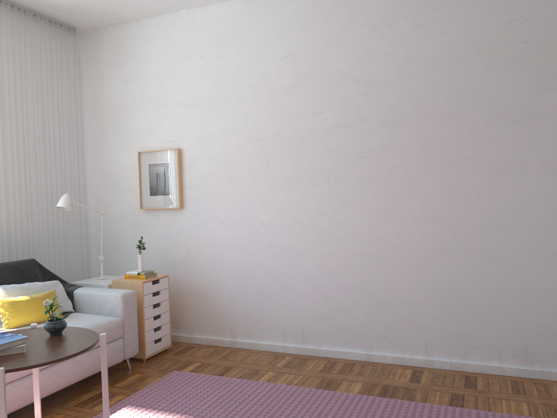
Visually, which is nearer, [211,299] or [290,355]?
[290,355]

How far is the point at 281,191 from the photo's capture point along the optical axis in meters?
3.89

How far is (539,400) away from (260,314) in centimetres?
207

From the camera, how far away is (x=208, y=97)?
4113 millimetres

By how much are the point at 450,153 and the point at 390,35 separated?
37.9 inches

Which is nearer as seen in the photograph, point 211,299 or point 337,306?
point 337,306

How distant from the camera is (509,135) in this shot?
323 centimetres

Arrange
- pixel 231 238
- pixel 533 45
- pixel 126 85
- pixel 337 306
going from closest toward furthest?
pixel 533 45, pixel 337 306, pixel 231 238, pixel 126 85

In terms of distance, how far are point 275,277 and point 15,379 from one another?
6.42 feet

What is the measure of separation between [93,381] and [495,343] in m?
2.82

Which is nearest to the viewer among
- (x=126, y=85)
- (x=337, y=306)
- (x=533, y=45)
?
(x=533, y=45)

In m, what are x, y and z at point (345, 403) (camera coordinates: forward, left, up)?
(2.90, -0.40, -1.12)

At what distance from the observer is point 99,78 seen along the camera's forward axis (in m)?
4.56

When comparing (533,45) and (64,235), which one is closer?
(533,45)

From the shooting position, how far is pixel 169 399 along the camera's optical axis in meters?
3.04

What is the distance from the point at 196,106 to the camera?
164 inches

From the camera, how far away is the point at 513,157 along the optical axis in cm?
323

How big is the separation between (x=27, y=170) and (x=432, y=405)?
354 cm

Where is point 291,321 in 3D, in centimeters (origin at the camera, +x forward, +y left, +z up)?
(391, -11, -84)

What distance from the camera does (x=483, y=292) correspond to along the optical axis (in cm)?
334

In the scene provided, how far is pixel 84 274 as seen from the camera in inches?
184

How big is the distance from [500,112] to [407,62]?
0.73 metres

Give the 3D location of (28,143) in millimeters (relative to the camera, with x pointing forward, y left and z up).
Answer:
(4004, 2075, 614)
